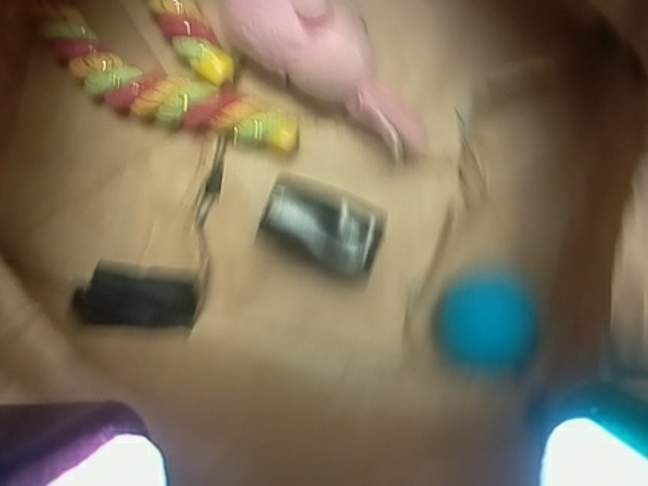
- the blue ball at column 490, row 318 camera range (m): 0.187
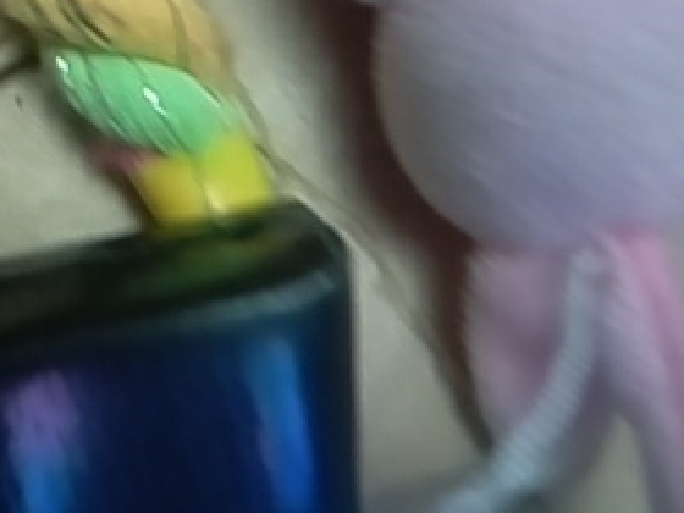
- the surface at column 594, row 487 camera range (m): 0.099
